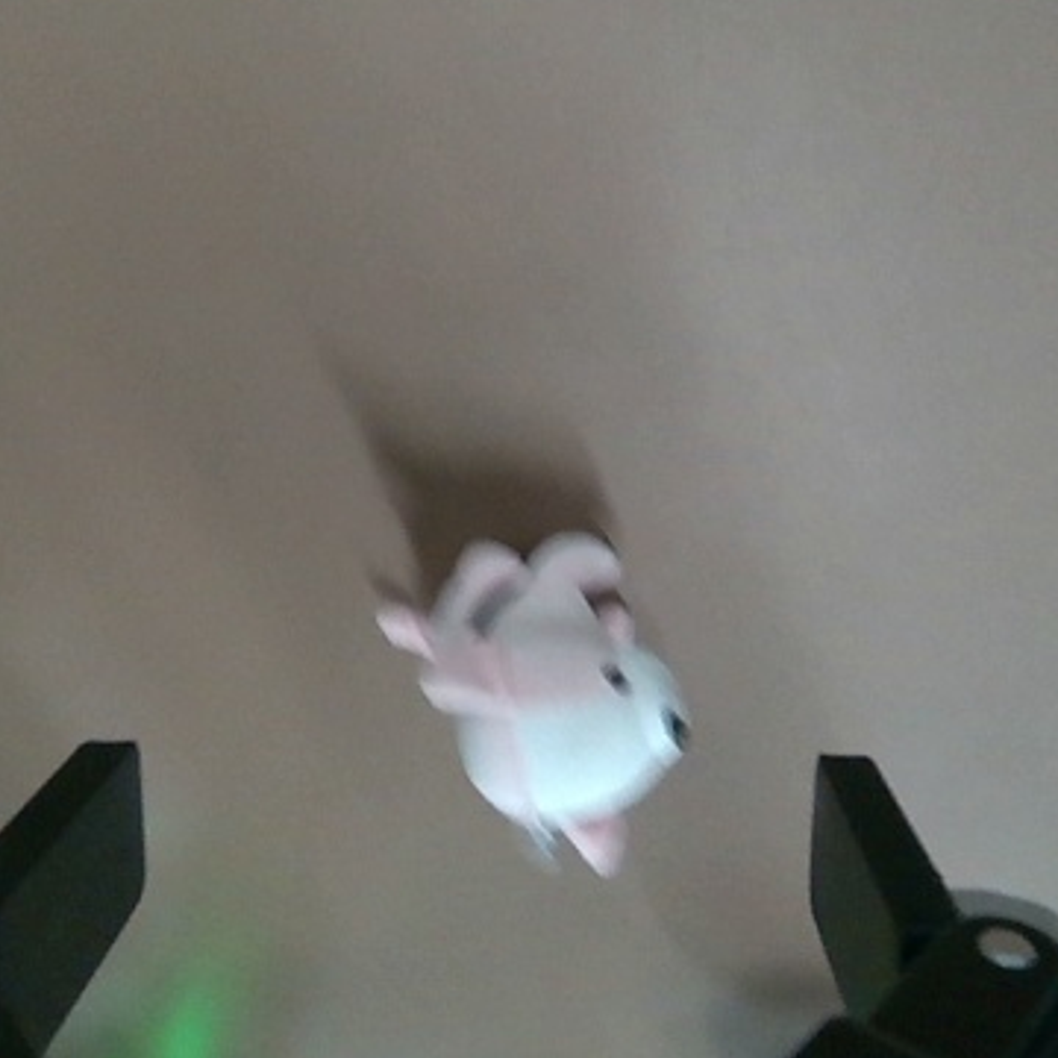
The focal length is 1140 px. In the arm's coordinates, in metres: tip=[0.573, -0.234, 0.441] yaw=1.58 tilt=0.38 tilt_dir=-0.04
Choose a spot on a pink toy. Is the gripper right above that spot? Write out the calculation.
Pink toy: pixel (571, 715)
Where the gripper would land: (538, 117)
Gap right in the picture: about 0.013 m
Gap up in the picture: about -0.258 m
Picture right, in the arm's axes = (cos(yaw), sin(yaw)) = (cos(1.58), sin(1.58)) = (-0.009, 1.000)
Picture up, in the arm's axes = (-sin(yaw), cos(yaw)) = (-1.000, -0.009)
Move = gap right * picture right + gap up * picture up = 0.013 * (-0.009, 1.000) + (-0.258) * (-1.000, -0.009) = (0.258, 0.015) m
New position = tip + move = (0.573, -0.234) + (0.258, 0.015) = (0.831, -0.219) m
Distance to move = sqrt(0.258^2 + 0.015^2) = 0.258 m
Lined up (within 0.02 m)? 0.258 >= 0.02, so no
